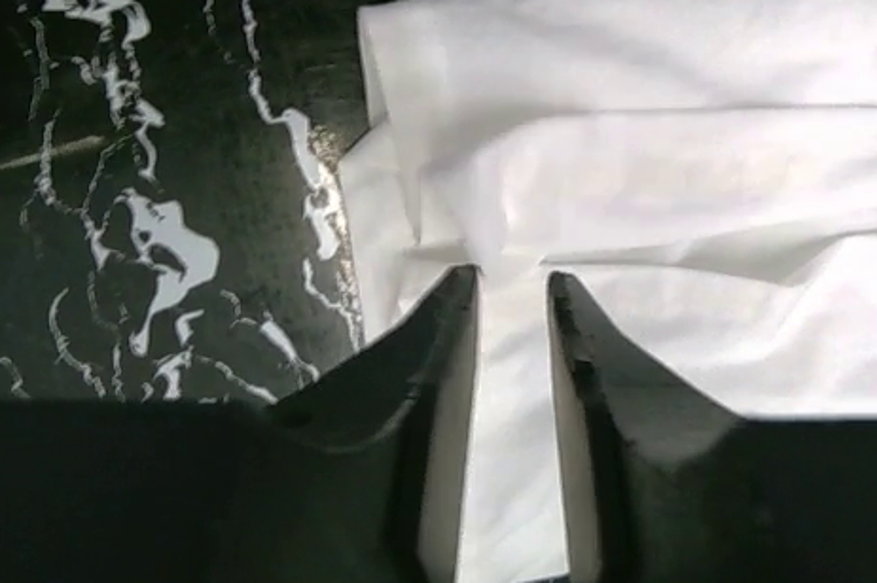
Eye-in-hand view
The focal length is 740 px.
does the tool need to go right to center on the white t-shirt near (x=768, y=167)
Yes
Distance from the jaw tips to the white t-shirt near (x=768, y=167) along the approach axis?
Something like 8.9 centimetres.
